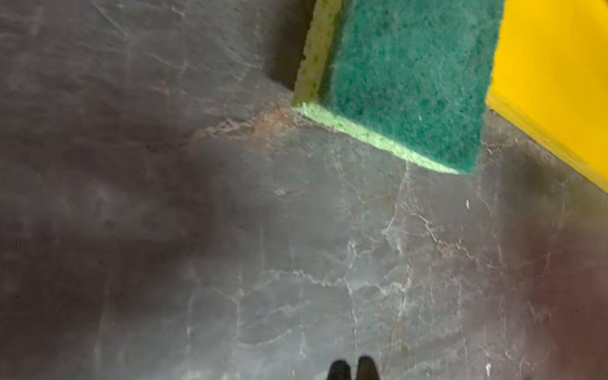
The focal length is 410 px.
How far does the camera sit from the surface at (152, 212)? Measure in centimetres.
It's roughly 11.5 cm from the lens.
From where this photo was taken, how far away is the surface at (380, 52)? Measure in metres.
It's roughly 0.117 m from the lens.
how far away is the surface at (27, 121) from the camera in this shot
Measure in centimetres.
Its depth is about 10.0 cm.
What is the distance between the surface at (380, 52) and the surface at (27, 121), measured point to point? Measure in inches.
About 3.5 in, straight-line.
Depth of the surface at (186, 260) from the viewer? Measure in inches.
Roughly 4.8 in.
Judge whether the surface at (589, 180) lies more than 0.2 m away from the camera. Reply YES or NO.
YES
